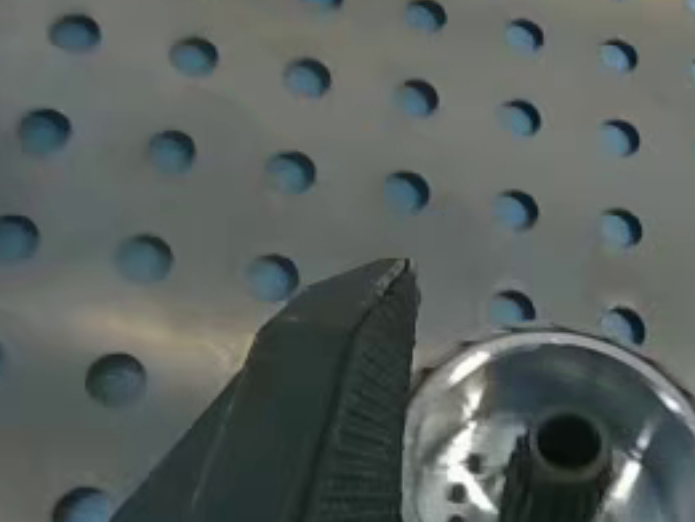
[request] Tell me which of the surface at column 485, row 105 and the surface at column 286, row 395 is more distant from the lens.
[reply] The surface at column 485, row 105.
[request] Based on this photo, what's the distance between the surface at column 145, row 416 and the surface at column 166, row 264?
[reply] About 2.3 centimetres.
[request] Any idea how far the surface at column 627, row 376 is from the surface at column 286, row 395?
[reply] About 6.9 centimetres.
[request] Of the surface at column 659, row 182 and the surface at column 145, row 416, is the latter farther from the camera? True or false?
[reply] False.
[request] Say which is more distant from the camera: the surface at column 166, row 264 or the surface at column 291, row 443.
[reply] The surface at column 166, row 264.
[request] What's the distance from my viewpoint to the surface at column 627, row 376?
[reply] About 13.2 centimetres.
